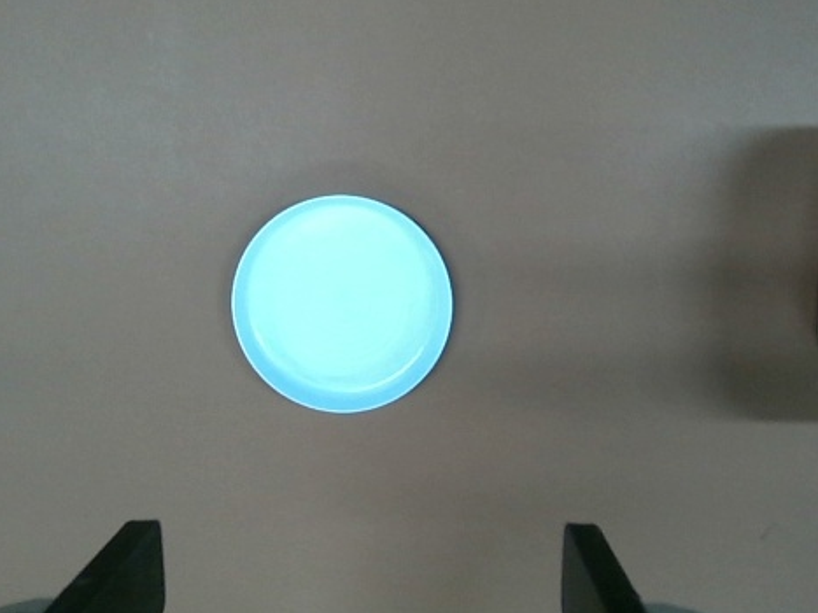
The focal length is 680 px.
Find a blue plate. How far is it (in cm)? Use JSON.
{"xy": [342, 298], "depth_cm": 58.9}
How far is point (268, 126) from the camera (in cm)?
56.8
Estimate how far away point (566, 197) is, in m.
0.58
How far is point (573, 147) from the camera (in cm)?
57.1
